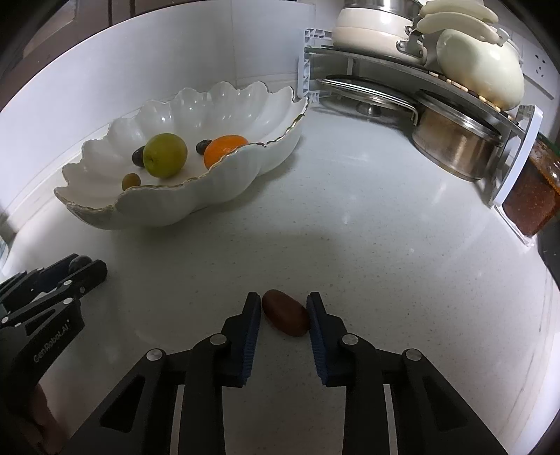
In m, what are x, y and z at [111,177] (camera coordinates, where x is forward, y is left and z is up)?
(0.196, 0.213, 0.077)

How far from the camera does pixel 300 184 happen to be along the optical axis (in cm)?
20.2

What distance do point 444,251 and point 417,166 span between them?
145mm

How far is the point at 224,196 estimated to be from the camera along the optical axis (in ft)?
0.48

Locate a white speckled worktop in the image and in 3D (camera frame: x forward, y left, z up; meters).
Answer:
[350, 217], at (0.176, -0.057, 0.019)

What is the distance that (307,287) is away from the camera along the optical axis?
0.446ft

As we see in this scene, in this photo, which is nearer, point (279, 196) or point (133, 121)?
point (279, 196)

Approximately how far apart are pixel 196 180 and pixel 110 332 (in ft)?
0.41

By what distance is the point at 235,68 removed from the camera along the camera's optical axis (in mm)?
305

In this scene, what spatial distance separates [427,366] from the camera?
2.14 inches

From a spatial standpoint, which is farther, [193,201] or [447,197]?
[447,197]

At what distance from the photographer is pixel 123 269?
0.14 metres

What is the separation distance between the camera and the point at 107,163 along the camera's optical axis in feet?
0.65

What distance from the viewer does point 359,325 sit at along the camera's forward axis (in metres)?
0.12

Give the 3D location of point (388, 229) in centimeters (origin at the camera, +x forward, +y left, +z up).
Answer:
(16.8, -8.9, 0.9)

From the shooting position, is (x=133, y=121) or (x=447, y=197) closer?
(x=447, y=197)

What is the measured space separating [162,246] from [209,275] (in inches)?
2.12

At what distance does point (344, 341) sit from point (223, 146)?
174 mm
